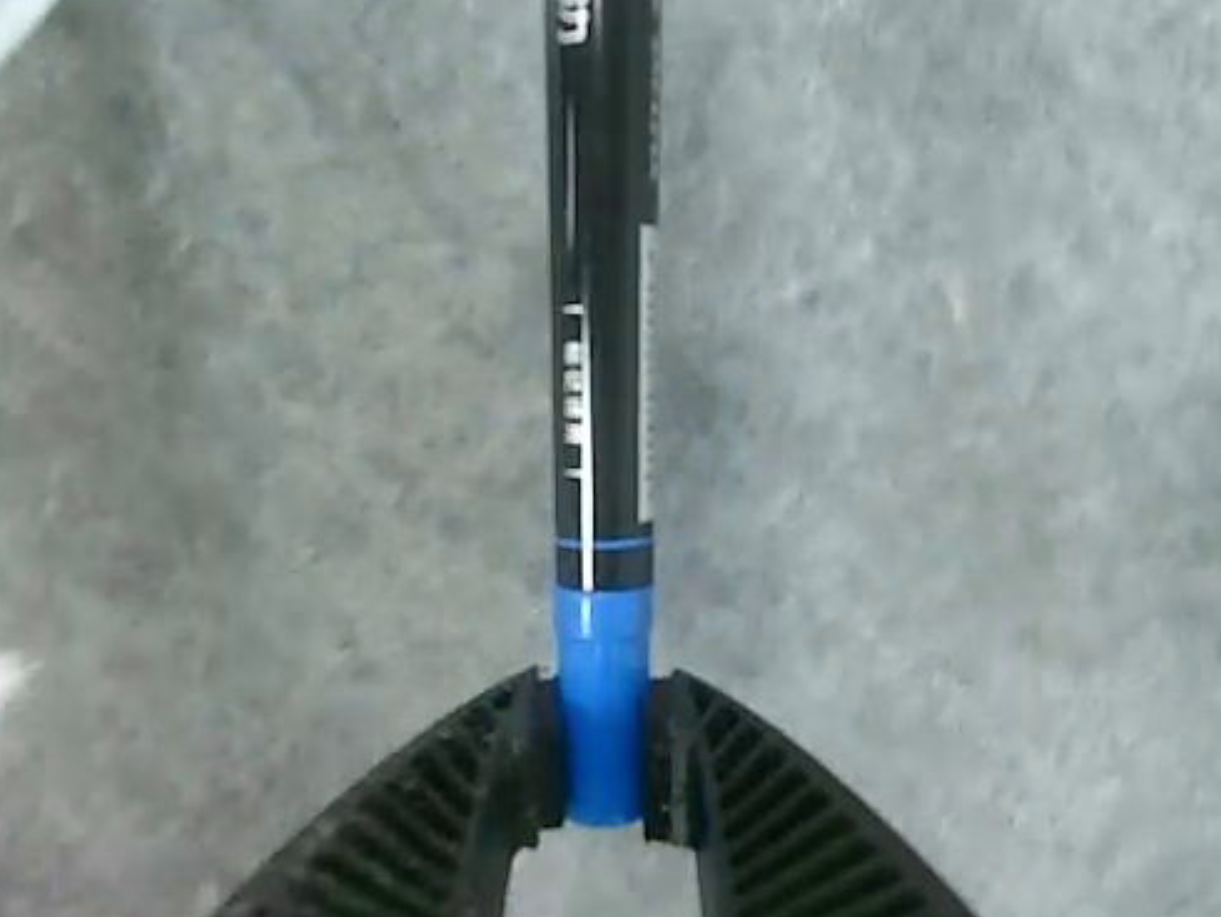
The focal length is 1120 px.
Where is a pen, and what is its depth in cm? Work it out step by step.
Position in the image: (599, 350)
Opposite edges: (554, 401), (646, 401)
Size in the image = 646 - 554 = 92 px
Real size: about 1.0 cm
Depth = focal length * real size / size in the image = 1120 * 1.0 / 92 = 12.2 cm
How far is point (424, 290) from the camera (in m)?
0.181
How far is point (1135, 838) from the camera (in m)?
0.220
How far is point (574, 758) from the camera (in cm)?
13.5
